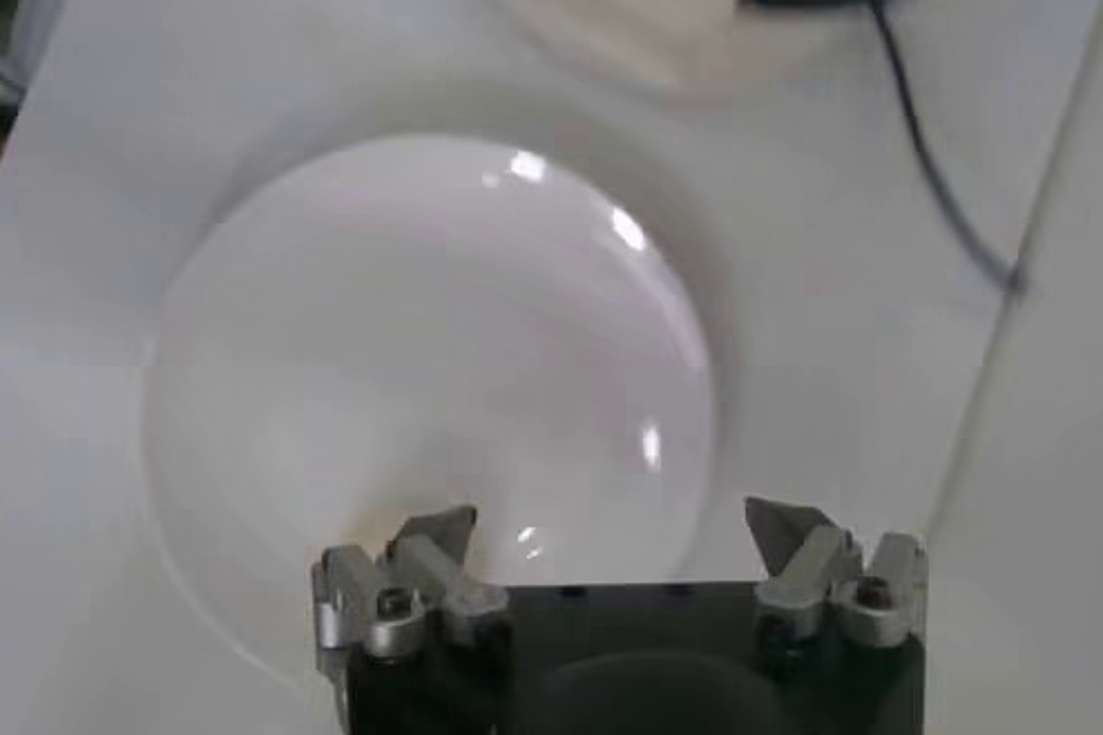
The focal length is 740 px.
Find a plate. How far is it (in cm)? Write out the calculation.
Pixel: (434, 349)
Endpoints: (147, 479), (692, 304)
Span in pixels = √((692 − 147)² + (479 − 304)²) = 572 px
Actual span ≈ 31.7 cm
Depth = focal length × actual span / span in pixels = 740 × 31.7 / 572 = 41.0 cm
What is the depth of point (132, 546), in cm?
40.3
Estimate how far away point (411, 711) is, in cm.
13.4
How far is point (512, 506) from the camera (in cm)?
44.2
